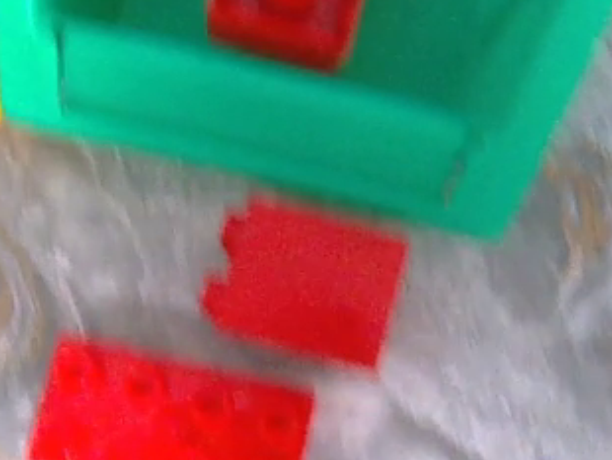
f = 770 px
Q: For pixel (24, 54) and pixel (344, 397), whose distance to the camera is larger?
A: It would be pixel (344, 397).
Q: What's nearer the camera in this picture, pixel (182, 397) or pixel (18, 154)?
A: Pixel (182, 397) is closer to the camera.
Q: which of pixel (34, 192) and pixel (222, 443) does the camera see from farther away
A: Pixel (34, 192), by depth.
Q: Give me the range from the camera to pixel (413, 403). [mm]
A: 200mm or so.
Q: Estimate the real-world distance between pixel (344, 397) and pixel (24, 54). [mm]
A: Around 113mm, point to point.
